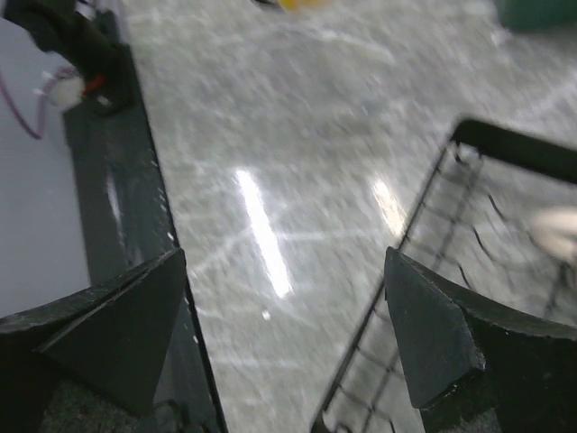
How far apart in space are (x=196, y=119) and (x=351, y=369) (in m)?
0.34

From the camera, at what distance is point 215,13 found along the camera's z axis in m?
0.50

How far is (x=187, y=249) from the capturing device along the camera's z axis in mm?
403

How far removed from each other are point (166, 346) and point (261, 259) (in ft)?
0.81

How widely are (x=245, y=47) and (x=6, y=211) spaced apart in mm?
402

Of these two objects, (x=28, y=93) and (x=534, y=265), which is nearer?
(x=534, y=265)

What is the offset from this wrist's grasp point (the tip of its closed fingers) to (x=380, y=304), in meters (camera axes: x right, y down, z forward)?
(0.085, 0.066, 0.182)

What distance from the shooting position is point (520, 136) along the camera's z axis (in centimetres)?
27.5

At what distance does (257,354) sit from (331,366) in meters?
0.07

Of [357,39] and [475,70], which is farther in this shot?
[357,39]

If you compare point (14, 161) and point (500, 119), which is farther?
point (14, 161)

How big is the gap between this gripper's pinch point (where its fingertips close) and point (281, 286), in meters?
0.22

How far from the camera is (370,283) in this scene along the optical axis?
0.34 m

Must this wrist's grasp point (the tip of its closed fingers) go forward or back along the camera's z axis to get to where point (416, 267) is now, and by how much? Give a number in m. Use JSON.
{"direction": "back", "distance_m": 0.028}

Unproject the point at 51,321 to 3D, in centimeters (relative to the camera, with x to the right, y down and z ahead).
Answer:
(-5.2, 2.3, 7.5)

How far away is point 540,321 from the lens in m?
0.08

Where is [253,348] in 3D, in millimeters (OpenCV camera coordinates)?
(-41, 133, 350)

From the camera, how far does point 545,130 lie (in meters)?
0.34

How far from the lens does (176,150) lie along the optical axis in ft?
1.47

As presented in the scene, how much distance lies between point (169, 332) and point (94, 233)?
14.50 inches

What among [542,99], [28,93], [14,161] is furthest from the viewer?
[28,93]

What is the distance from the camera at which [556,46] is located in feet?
1.18

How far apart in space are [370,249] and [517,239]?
5.21 inches

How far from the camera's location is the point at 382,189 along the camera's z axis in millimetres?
364

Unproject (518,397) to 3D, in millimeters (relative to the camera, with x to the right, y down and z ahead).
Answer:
(39, 32, 61)

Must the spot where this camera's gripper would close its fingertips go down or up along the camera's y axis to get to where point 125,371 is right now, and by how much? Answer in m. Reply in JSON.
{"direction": "down", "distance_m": 0.026}

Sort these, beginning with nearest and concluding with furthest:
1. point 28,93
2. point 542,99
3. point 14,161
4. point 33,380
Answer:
1. point 33,380
2. point 542,99
3. point 14,161
4. point 28,93
